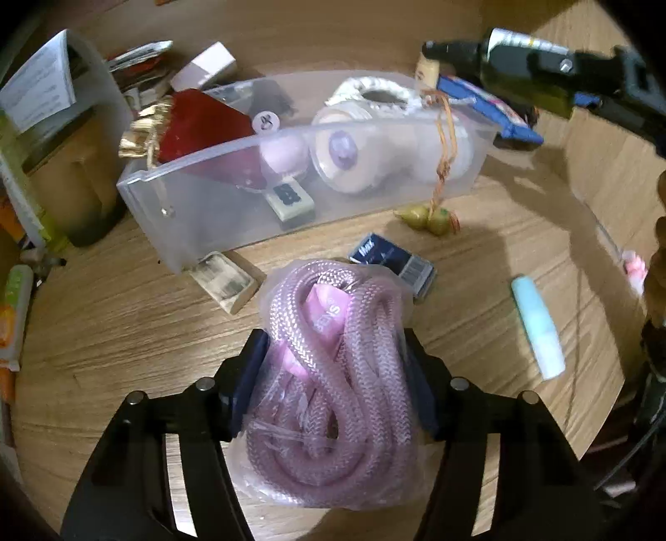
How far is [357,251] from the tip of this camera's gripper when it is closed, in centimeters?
5.4

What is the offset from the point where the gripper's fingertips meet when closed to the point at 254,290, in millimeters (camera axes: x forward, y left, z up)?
(12, 45, 22)

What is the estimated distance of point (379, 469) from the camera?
2.60 inches

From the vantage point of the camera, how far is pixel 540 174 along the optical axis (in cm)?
26.0

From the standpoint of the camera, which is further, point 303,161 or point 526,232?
point 526,232

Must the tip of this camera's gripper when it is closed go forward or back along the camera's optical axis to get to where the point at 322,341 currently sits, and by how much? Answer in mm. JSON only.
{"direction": "back", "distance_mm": 32}

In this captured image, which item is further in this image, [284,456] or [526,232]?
[526,232]

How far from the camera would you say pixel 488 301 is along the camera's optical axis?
143 mm

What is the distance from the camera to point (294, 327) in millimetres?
98

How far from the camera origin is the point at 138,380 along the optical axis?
10.6 centimetres

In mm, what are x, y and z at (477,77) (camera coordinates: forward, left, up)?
(274, -234, 308)

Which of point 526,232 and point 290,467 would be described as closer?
point 290,467

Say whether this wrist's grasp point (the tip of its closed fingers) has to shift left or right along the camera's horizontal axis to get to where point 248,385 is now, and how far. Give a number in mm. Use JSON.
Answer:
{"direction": "left", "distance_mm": 29}

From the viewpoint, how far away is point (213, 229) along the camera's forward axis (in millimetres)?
139

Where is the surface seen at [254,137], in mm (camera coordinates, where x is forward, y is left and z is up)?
(104, 37, 61)

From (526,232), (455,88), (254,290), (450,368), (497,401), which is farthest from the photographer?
(455,88)

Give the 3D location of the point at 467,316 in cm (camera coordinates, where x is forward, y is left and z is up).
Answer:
(13.7, -8.1, -2.9)

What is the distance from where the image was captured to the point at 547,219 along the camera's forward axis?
0.199m

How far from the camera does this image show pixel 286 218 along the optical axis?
0.518 ft

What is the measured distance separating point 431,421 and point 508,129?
1.137ft

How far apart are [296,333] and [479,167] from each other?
20.0 cm

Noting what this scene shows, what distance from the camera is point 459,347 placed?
12.6 cm

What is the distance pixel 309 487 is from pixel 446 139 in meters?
0.194

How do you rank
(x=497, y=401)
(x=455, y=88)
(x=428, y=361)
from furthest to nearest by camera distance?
(x=455, y=88) > (x=428, y=361) > (x=497, y=401)

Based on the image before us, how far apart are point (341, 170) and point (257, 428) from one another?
13.6 cm

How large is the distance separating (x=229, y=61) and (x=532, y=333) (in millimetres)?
359

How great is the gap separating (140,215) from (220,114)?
0.279ft
